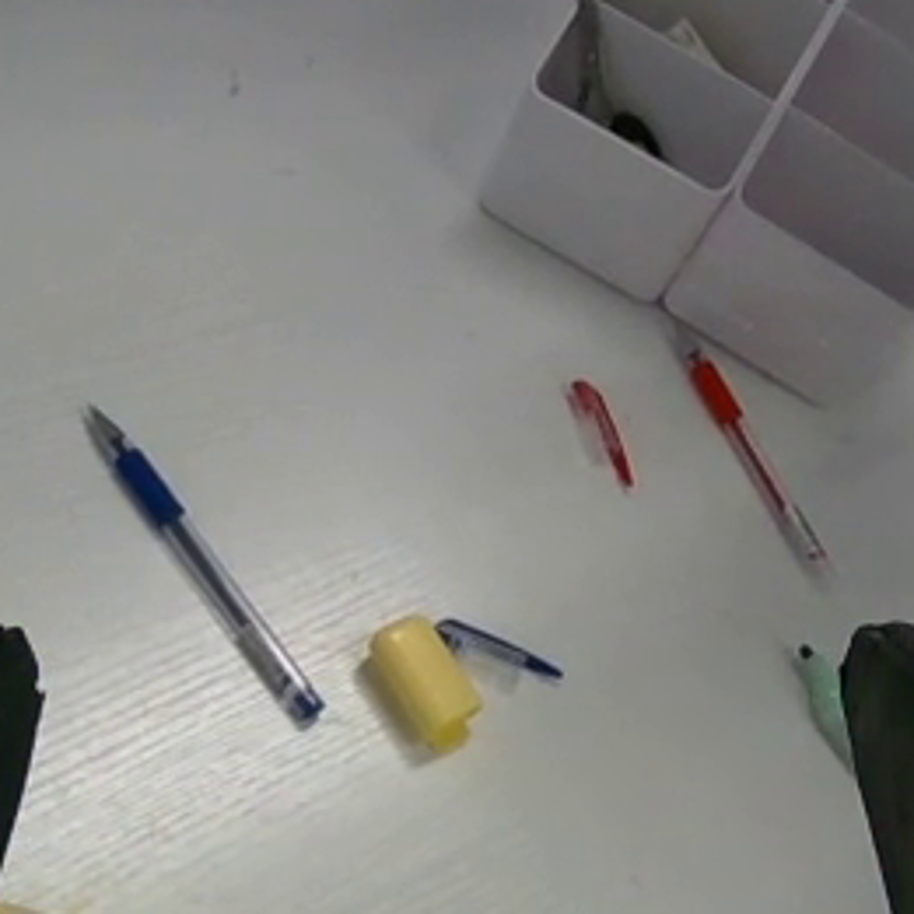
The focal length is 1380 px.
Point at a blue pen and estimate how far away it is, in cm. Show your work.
Position in the image: (134, 471)
Edges: (88, 408), (314, 720)
Apparent size = √((314 − 88)² + (720 − 408)²) = 385 px
Actual size ≈ 13.7 cm
Depth = focal length × actual size ÷ apparent size = 1380 × 13.7 ÷ 385 = 49.1 cm
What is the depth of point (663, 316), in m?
0.608
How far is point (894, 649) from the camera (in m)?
0.137
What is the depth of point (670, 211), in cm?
56.5
